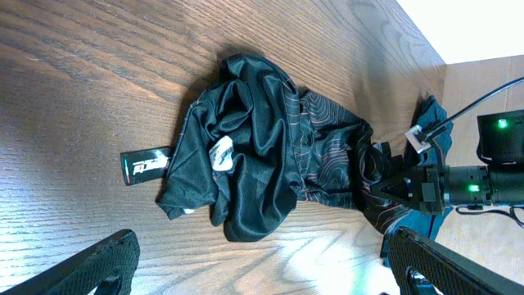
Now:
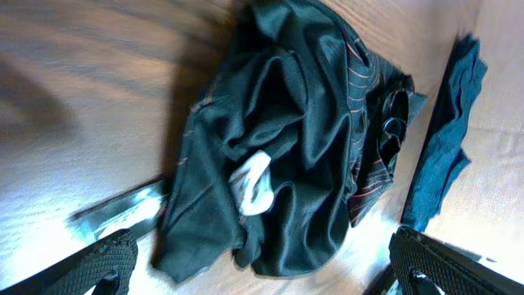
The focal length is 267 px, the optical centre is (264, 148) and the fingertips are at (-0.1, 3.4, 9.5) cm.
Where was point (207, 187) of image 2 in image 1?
[194, 150]
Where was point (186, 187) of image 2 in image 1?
[182, 148]
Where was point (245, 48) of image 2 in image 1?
[222, 81]
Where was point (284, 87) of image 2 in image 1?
[240, 99]
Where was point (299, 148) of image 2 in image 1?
[252, 138]
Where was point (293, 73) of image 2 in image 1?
[244, 91]
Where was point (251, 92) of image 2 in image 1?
[221, 99]
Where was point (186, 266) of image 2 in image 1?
[176, 204]
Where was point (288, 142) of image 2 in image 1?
[244, 133]
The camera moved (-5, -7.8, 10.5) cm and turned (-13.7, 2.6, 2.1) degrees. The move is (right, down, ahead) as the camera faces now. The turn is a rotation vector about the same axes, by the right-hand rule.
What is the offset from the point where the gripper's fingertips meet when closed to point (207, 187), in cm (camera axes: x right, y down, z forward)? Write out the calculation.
In image 1: (194, 150)
Lens distortion: small
Without the rotation = (194, 150) rotated by (13.7, -2.6, -2.1) degrees = (178, 88)
Shift in y = 88 - 187 = -99 px
Pixels from centre = 88 - 148 = -60 px
Depth = (focal length * move down - pixels from centre * move ahead) / shift = (267 * (-7.8) - (-60) * 10.5) / (-99) = (-2082.6 - (-630)) / (-99) = -1452.6 / (-99) = 14.7 cm
Right of the camera = (x - centre x) * depth / focal length = (207 - 264) * 14.7 / 267 = -3.1 cm
Down from the camera = (y - centre y) * depth / focal length = (187 - 148) * 14.7 / 267 = 2.1 cm
Offset = (right, down, depth) - fingertips = (-3.1, 2.1, 14.7) - (-0.1, 3.4, 9.5) = (-3.0, -1.3, 5.2) cm
Between the fingers? no
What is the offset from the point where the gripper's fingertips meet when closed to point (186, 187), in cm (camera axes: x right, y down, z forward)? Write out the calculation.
In image 1: (182, 148)
Lens distortion: small
Without the rotation = (182, 148) rotated by (13.7, -2.6, -2.1) degrees = (165, 86)
Shift in y = 86 - 187 = -101 px
Pixels from centre = 86 - 148 = -62 px
Depth = (focal length * move down - pixels from centre * move ahead) / shift = (267 * (-7.8) - (-62) * 10.5) / (-101) = (-2082.6 - (-651)) / (-101) = -1431.6 / (-101) = 14.2 cm
Right of the camera = (x - centre x) * depth / focal length = (186 - 264) * 14.2 / 267 = -4.1 cm
Down from the camera = (y - centre y) * depth / focal length = (187 - 148) * 14.2 / 267 = 2.1 cm
Offset = (right, down, depth) - fingertips = (-4.1, 2.1, 14.2) - (-0.1, 3.4, 9.5) = (-4.0, -1.3, 4.7) cm
Between the fingers? no
